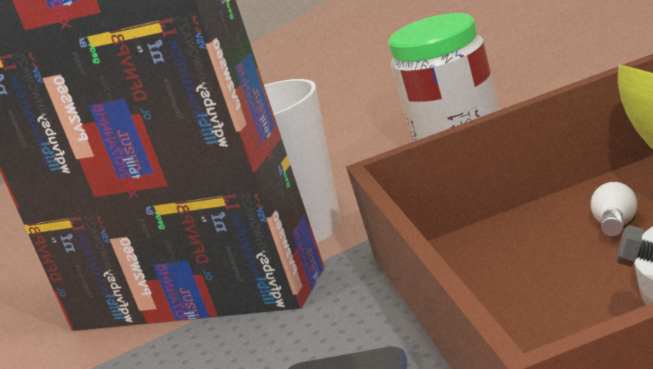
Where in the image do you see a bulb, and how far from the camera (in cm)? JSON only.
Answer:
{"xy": [614, 207], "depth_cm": 67.9}

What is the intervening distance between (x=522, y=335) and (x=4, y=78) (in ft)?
1.248

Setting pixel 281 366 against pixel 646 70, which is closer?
pixel 281 366

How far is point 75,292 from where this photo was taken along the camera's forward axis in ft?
2.565

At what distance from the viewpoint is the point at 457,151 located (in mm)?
743

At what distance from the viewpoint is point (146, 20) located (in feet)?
2.166

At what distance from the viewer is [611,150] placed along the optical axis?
2.527ft

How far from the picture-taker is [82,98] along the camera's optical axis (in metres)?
0.701

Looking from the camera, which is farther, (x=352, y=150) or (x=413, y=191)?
(x=352, y=150)

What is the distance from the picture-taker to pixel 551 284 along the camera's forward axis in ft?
2.156

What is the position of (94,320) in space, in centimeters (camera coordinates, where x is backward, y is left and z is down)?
(-78.9, 17.3, 10.2)

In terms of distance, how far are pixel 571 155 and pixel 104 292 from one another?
1.164 ft

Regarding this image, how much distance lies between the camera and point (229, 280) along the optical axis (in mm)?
736

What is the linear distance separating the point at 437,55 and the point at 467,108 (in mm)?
50

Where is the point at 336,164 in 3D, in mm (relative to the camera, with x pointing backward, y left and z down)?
(-957, -9, -19)

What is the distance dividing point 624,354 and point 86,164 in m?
0.401

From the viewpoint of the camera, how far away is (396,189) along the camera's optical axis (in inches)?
29.18

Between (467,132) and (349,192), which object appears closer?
(467,132)
